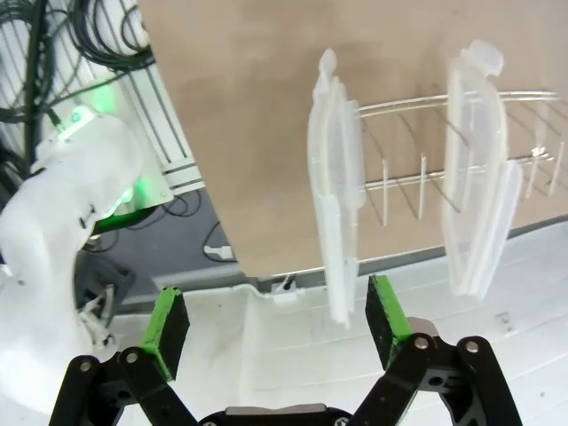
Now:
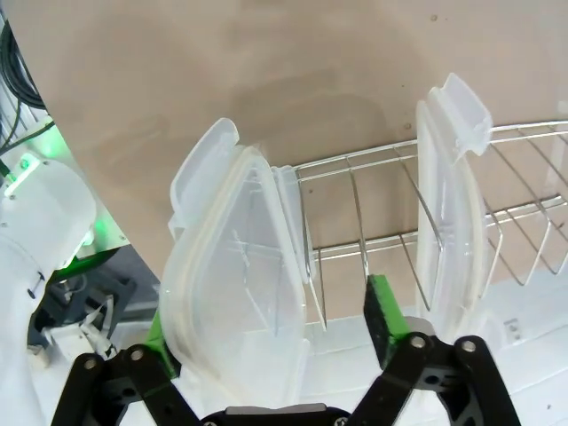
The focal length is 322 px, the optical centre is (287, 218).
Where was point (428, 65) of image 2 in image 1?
[450, 42]
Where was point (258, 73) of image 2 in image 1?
[337, 35]
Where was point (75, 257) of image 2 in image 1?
[115, 212]
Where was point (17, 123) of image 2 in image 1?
[72, 80]
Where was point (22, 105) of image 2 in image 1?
[82, 62]
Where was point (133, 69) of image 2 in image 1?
[241, 21]
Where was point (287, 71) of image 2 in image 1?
[358, 36]
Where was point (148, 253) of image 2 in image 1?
[215, 184]
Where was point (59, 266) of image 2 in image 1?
[104, 212]
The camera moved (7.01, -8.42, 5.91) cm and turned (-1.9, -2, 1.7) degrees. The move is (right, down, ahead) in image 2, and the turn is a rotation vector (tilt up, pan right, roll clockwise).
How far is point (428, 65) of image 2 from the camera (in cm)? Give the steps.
In image 1: (450, 42)
Lens distortion: too large to triangulate
Depth ≈ 18.8 cm
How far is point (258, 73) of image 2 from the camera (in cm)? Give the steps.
In image 1: (337, 35)
Lens distortion: too large to triangulate
Depth ≈ 19.9 cm
